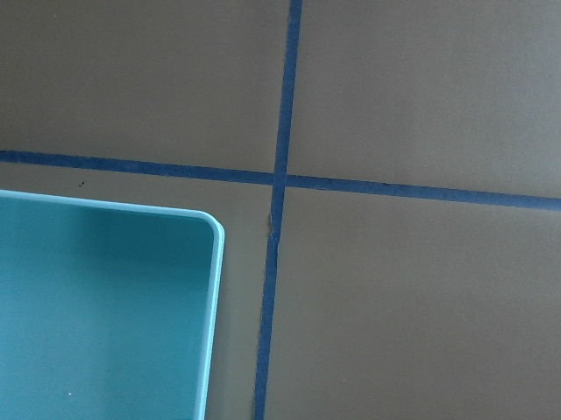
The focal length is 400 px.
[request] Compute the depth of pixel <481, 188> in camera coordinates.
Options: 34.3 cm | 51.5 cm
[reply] 34.3 cm
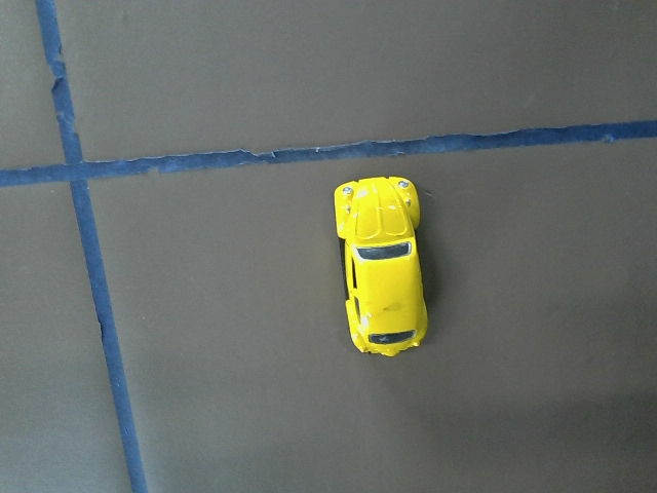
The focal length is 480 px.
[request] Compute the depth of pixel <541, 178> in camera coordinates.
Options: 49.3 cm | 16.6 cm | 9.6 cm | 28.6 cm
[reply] 28.6 cm
